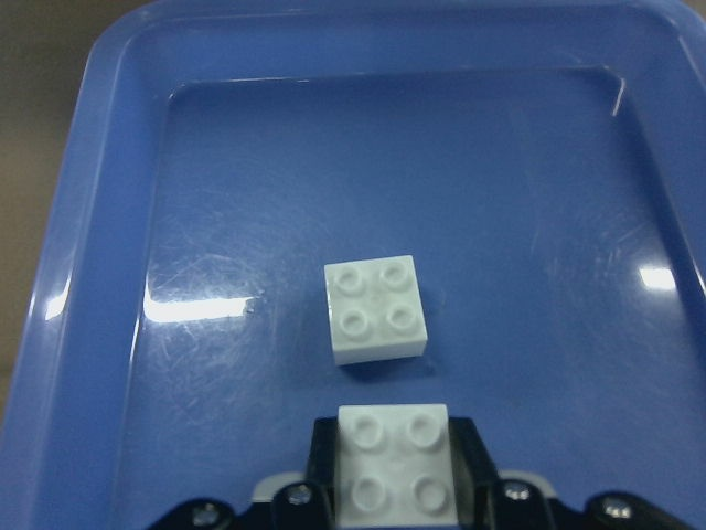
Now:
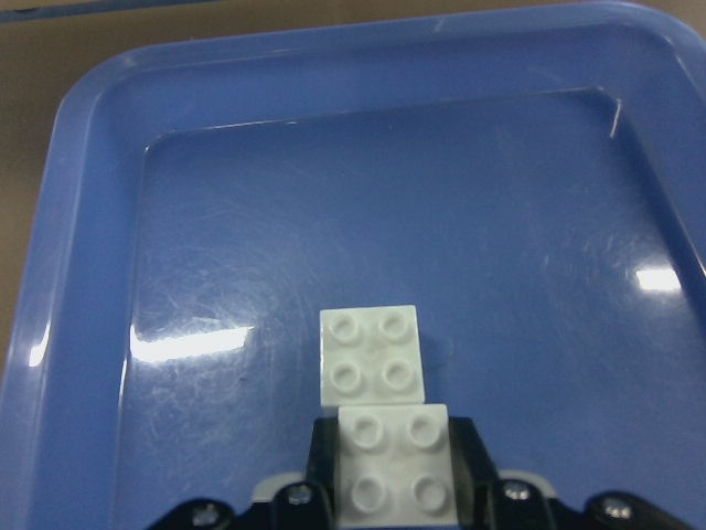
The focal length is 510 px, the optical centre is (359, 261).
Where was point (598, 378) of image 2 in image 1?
[577, 333]
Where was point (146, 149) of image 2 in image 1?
[170, 96]
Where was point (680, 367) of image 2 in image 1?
[654, 328]
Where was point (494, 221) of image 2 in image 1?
[494, 185]
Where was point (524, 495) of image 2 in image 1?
on the gripper
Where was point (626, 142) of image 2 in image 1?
[626, 122]
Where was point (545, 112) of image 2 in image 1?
[551, 86]
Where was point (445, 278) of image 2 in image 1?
[443, 234]
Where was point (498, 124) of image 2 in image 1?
[505, 95]
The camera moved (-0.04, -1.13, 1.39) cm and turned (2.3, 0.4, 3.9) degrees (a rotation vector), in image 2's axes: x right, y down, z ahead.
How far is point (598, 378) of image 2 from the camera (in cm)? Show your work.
Same point in image 1: (577, 333)
Lens distortion: small
With the camera's turn undone = (577, 333) rotated by (-2.3, -0.4, -3.9) degrees = (579, 339)
Shift in y = 339 − 378 = -39 px
Pixels from centre = 339 − 261 = 78 px
Depth = (focal length × move down − pixels from centre × move ahead) / shift = (510 × (-1.13) − 78 × 1.39) / (-39) = (-576.3 − 108.42) / (-39) = -684.72 / (-39) = 17.6 cm
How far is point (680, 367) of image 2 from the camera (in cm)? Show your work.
Same point in image 1: (654, 328)
Lens distortion: small
With the camera's turn undone = (654, 328) rotated by (-2.3, -0.4, -3.9) degrees = (655, 328)
Shift in y = 328 − 367 = -39 px
Pixels from centre = 328 − 261 = 67 px
Depth = (focal length × move down − pixels from centre × move ahead) / shift = (510 × (-1.13) − 67 × 1.39) / (-39) = (-576.3 − 93.13) / (-39) = -669.43 / (-39) = 17.2 cm
